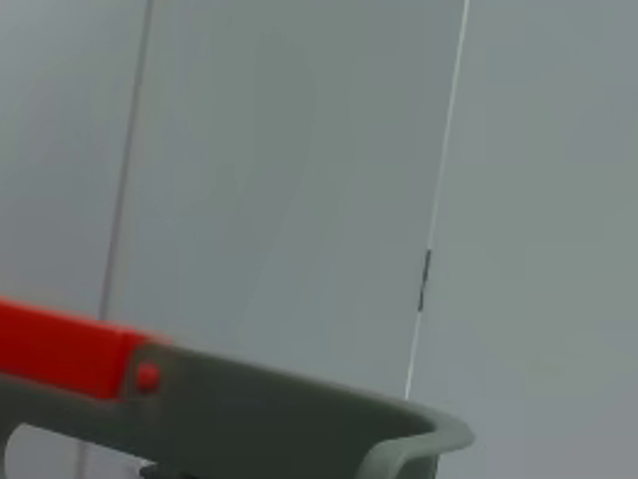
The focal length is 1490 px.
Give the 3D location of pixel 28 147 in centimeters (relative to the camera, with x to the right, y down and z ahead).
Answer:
(-12.4, -3.9, 62.5)

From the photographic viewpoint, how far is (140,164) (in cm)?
69.8

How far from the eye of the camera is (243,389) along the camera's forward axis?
0.449 meters

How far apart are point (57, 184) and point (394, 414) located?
0.915ft

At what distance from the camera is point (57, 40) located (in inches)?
24.84

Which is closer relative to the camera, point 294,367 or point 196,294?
point 196,294

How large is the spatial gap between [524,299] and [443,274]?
5.9cm

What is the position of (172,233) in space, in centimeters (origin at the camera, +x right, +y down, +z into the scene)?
(-7.2, -0.3, 73.1)

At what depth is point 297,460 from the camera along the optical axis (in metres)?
0.433

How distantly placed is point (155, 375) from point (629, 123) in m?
0.571

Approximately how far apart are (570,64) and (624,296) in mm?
154

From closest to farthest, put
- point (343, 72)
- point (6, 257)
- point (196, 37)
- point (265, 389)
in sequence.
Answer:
point (265, 389), point (6, 257), point (196, 37), point (343, 72)

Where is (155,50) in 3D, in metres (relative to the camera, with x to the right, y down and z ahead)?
(-0.077, -0.089, 0.692)

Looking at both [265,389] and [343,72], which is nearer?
[265,389]

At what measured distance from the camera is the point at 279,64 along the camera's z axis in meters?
0.801

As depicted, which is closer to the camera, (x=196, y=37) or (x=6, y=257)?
(x=6, y=257)

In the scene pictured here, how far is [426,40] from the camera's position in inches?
38.36

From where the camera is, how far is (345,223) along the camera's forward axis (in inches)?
35.72

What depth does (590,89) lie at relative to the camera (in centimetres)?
98.4

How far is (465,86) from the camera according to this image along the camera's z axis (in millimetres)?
1024

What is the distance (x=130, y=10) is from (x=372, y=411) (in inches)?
12.30

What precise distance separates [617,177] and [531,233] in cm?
6.7

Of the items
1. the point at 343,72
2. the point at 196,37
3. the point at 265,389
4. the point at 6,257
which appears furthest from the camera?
the point at 343,72
